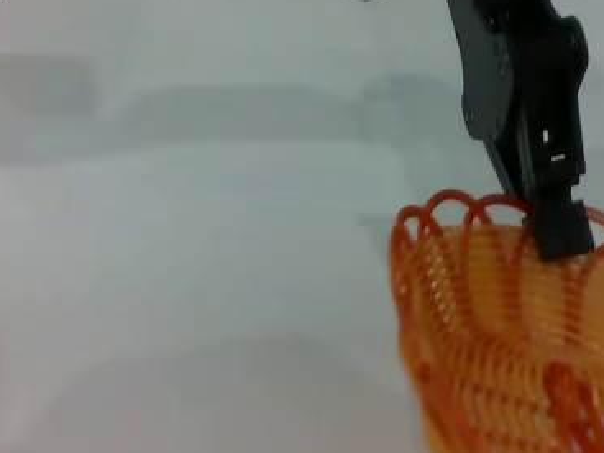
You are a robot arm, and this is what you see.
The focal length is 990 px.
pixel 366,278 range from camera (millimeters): 438
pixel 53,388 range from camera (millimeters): 369
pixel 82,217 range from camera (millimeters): 456
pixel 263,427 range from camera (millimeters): 362
